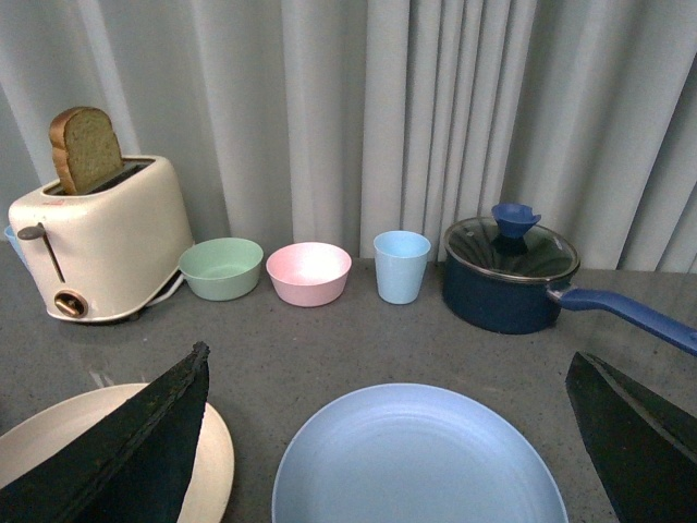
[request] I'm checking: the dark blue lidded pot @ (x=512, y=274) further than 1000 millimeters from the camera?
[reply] no
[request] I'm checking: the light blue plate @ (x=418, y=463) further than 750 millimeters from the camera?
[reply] no
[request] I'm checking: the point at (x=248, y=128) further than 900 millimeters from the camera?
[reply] no
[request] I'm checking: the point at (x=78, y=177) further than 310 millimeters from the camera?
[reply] yes
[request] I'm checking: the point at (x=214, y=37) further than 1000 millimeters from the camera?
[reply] no
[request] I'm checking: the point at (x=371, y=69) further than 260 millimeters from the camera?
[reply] yes
